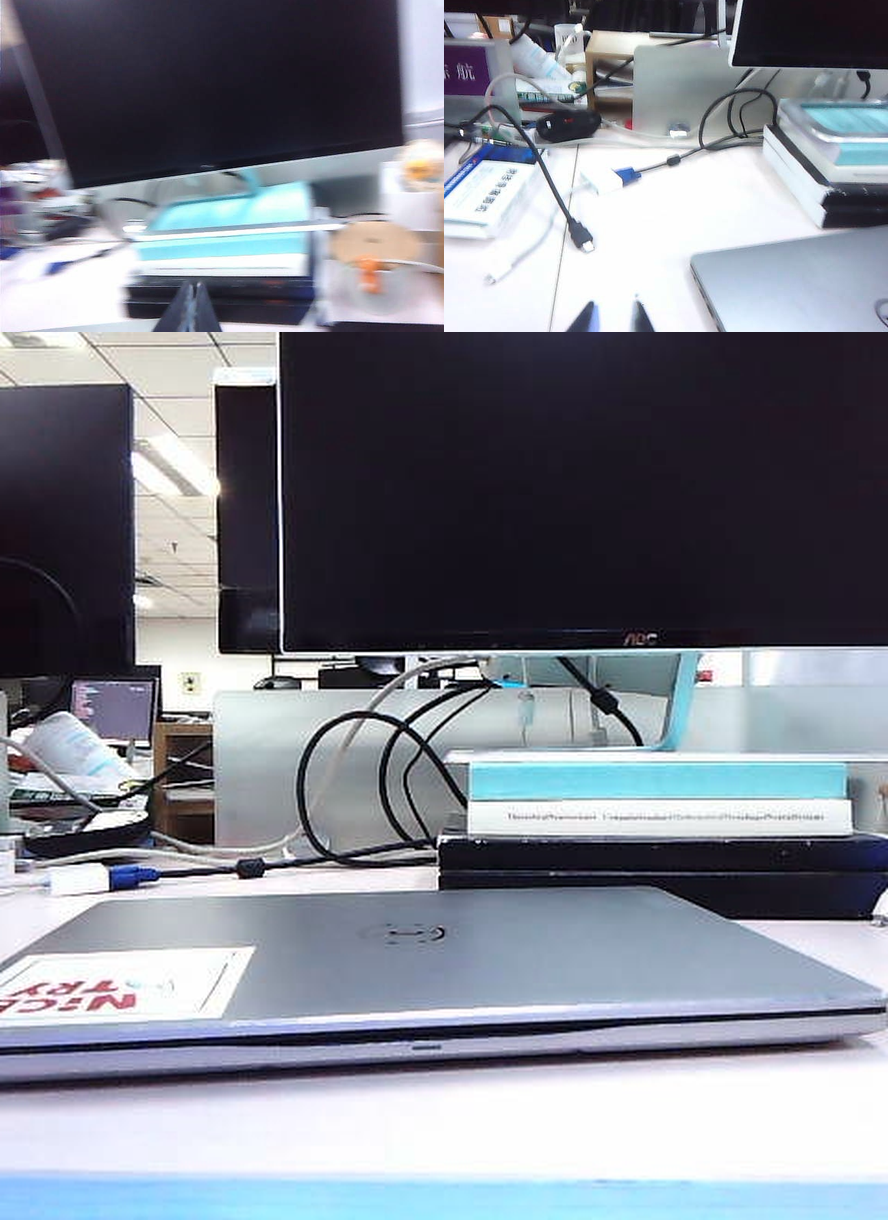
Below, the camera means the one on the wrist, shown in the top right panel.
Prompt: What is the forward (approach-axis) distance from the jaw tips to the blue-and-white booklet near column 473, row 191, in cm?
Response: 29.1 cm.

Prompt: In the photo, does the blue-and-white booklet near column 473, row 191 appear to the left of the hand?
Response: Yes.

